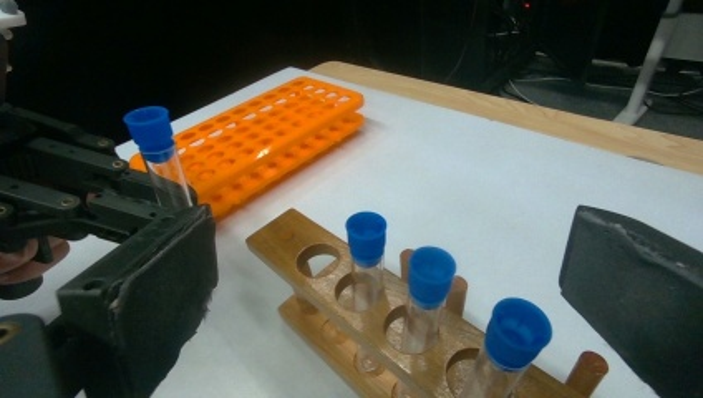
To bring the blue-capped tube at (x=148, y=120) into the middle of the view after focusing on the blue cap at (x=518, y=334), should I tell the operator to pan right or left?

Left

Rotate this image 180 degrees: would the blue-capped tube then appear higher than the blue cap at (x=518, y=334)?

No

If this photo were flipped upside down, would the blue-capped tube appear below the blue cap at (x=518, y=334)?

Yes

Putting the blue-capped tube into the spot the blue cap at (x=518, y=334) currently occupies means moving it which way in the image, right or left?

Right

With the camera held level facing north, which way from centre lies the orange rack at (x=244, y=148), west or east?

West

